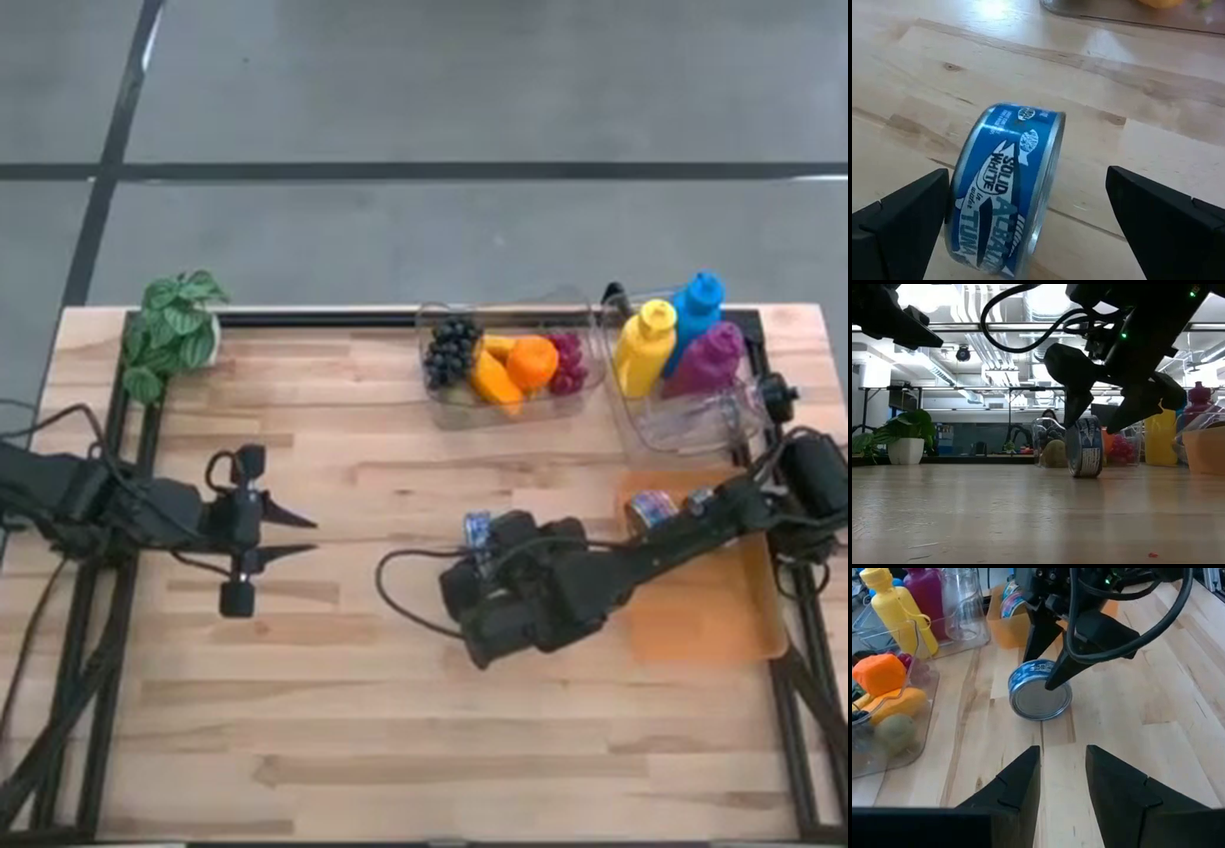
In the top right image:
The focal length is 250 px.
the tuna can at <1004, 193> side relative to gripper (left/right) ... Left.
